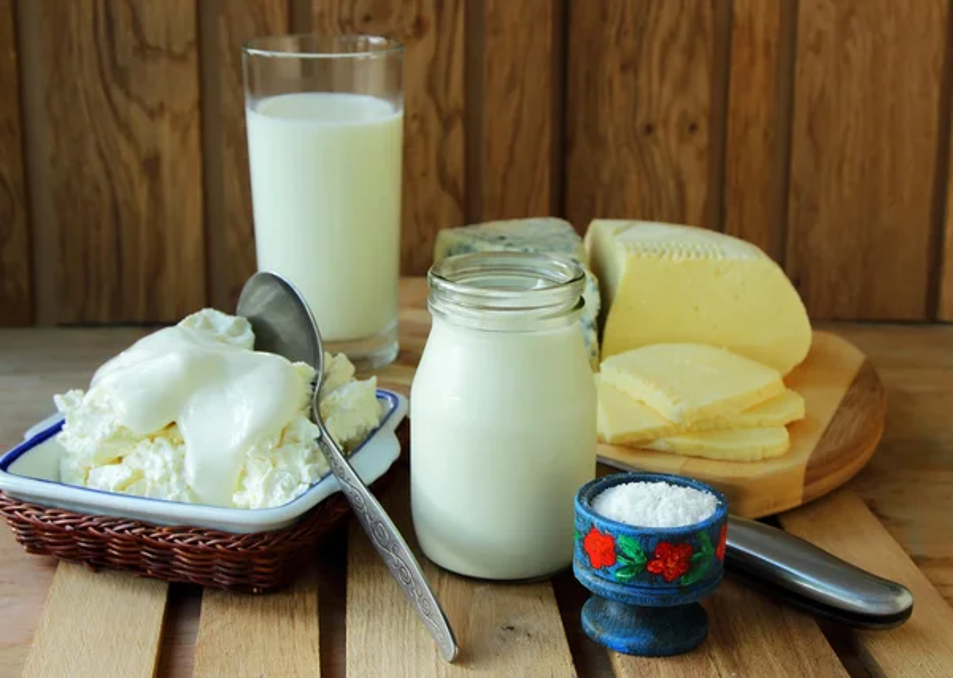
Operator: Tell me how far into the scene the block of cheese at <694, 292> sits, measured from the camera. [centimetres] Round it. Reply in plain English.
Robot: Measured from the camera, the block of cheese at <694, 292> is 107 centimetres away.
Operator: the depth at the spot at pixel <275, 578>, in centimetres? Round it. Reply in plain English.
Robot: Looking through the camera, the spot at pixel <275, 578> is about 84 centimetres away.
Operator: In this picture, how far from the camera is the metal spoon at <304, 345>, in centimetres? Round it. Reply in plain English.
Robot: Measured from the camera, the metal spoon at <304, 345> is 93 centimetres away.
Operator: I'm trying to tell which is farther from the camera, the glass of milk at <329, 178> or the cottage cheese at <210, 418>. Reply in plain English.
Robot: Of the glass of milk at <329, 178> and the cottage cheese at <210, 418>, the one farther from the camera is the glass of milk.
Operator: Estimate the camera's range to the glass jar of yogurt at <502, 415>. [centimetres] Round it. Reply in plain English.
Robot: Along the camera's viewing axis, the glass jar of yogurt at <502, 415> is 82 centimetres out.
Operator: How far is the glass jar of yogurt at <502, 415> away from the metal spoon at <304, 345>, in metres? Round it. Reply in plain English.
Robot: Going straight from the glass jar of yogurt at <502, 415> to the metal spoon at <304, 345> covers 0.14 metres.
